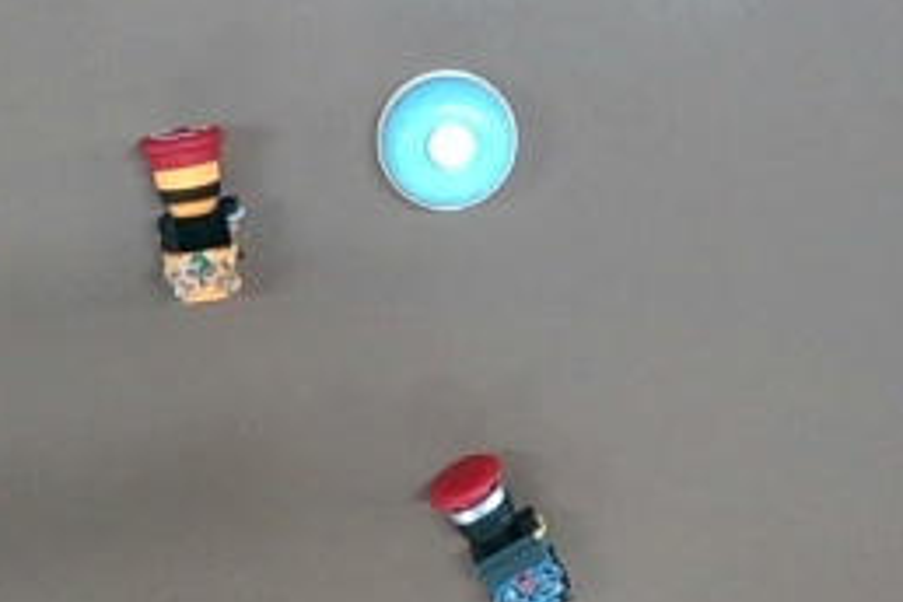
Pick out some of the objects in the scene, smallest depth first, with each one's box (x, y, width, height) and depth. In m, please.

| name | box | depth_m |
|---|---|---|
| light blue bowl | [378, 70, 140, 140] | 0.597 |
| toy figure | [140, 126, 105, 178] | 0.608 |

